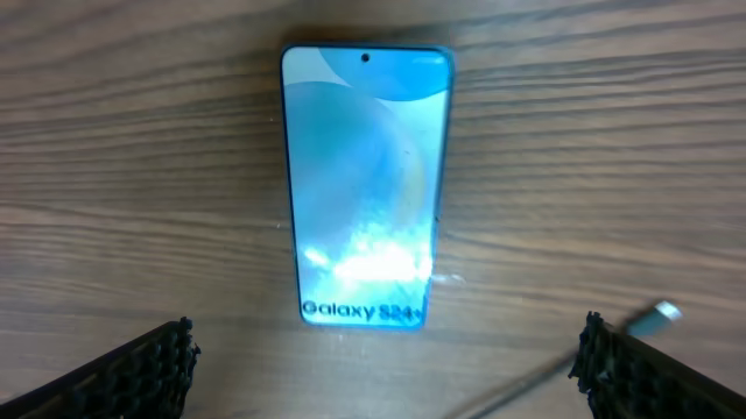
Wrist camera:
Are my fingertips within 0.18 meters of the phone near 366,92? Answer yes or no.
yes
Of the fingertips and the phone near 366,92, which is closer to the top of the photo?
the phone near 366,92
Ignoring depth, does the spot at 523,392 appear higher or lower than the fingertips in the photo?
lower
